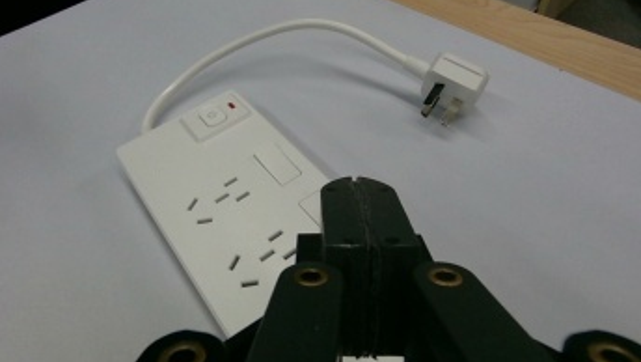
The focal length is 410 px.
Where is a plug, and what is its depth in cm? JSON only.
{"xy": [455, 79], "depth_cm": 24.7}
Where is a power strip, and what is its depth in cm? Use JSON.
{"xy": [226, 180], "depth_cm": 22.2}
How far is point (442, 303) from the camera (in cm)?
6.4
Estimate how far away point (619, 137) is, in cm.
25.3
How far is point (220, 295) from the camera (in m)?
0.181
